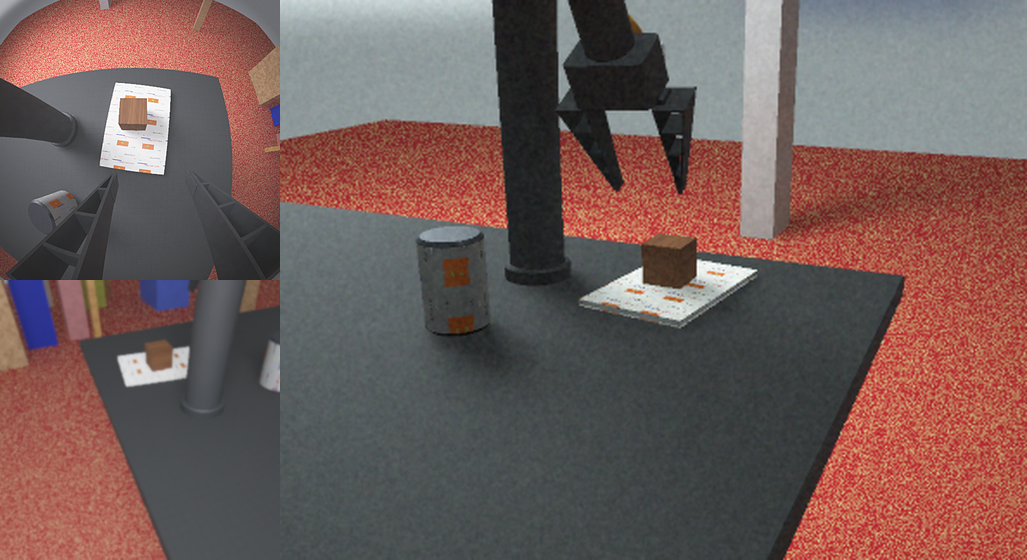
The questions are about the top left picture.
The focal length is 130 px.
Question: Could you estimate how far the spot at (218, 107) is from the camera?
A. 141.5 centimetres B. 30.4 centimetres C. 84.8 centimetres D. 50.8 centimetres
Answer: B

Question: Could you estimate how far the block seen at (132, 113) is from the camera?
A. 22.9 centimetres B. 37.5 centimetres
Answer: A

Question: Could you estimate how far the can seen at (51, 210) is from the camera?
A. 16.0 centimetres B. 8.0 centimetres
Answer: A

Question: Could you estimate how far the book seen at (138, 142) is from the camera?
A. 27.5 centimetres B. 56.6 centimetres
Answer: A

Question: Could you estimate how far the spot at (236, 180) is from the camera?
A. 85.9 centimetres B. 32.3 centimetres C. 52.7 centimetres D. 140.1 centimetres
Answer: A

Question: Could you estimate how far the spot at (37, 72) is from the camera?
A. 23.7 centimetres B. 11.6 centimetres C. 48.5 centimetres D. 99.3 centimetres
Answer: D

